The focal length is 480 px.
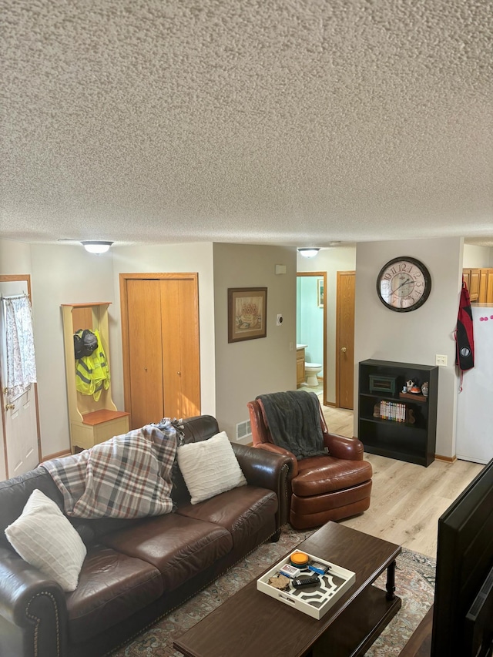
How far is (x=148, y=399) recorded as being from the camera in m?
5.92

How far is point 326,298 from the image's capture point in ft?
23.9

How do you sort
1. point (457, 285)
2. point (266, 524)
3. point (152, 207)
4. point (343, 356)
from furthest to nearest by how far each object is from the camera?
1. point (343, 356)
2. point (457, 285)
3. point (266, 524)
4. point (152, 207)

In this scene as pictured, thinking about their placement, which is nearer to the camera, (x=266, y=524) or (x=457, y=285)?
(x=266, y=524)

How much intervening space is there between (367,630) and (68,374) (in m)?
4.23

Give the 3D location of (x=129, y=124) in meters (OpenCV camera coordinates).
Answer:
(-0.28, -0.49, 1.15)

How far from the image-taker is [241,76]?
0.86m

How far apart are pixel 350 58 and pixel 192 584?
2.91 meters

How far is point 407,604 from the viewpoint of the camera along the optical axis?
116 inches

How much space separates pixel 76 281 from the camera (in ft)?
18.7

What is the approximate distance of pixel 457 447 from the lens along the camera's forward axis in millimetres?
5191

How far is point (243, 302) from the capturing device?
5465 mm

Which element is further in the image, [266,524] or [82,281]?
[82,281]

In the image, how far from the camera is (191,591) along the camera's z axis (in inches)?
113

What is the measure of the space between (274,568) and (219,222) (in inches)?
82.5

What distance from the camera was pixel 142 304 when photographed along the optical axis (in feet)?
19.2

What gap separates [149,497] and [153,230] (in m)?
1.92

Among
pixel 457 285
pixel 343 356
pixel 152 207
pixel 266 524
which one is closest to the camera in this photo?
pixel 152 207

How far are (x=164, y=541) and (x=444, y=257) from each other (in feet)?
12.6

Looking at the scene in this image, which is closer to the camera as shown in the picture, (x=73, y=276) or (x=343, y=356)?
(x=73, y=276)

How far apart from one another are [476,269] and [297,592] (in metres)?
5.69

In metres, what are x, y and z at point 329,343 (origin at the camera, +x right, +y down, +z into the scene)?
(1.26, 0.22, 7.35)

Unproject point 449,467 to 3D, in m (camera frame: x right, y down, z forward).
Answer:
(2.10, 1.45, 5.00)
